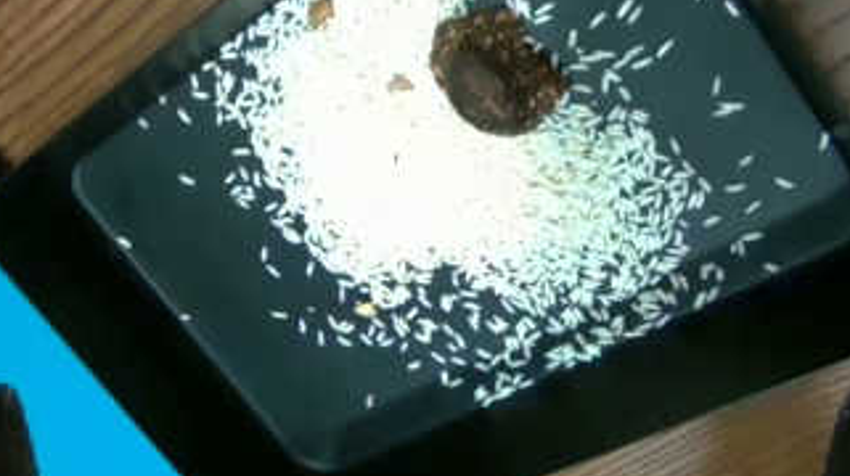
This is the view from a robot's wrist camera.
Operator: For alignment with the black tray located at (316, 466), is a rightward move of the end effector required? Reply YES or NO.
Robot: NO
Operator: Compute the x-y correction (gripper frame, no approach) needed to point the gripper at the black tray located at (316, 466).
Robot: left 47 mm, down 212 mm
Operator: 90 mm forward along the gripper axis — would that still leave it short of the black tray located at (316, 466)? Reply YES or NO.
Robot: YES
